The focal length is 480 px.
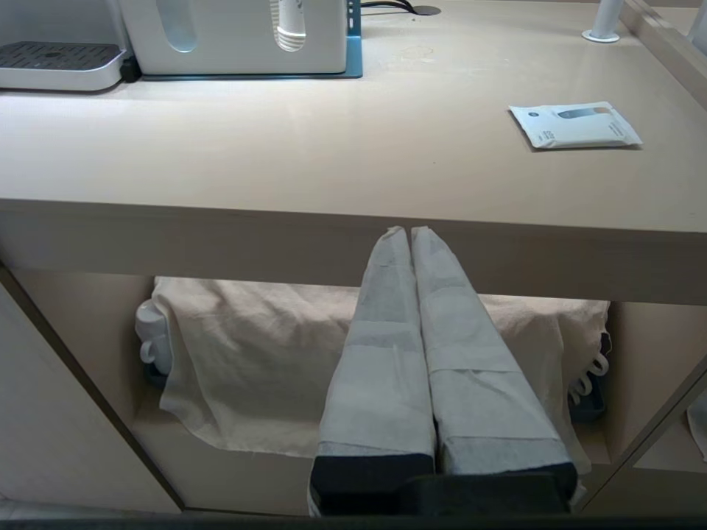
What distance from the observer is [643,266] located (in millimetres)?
444

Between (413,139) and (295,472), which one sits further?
(295,472)

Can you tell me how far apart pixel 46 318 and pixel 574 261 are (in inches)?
24.65

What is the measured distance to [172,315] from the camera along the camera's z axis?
77.3 centimetres

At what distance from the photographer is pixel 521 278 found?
0.467m

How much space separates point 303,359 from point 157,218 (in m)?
0.394

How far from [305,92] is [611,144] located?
1.208 ft

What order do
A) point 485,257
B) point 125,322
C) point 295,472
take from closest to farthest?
point 485,257 < point 125,322 < point 295,472

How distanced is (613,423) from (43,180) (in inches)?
33.69

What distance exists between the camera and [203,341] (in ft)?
2.570

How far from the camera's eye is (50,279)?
1.994 feet

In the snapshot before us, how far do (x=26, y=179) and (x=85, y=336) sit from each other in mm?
279

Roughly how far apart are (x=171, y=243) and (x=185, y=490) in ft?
2.397

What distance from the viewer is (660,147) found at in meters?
0.510

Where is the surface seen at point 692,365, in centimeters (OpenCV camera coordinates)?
(41.4, 12.3, 56.8)

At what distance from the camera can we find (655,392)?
2.138 feet

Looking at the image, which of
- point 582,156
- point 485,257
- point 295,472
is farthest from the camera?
point 295,472

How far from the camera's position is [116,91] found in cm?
63.1

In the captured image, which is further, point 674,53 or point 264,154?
point 674,53

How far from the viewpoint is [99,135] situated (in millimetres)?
548

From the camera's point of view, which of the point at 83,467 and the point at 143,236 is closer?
the point at 143,236

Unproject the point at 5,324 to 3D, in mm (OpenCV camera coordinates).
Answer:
(-437, 76, 613)

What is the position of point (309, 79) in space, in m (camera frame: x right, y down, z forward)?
(-0.058, -0.247, 0.646)
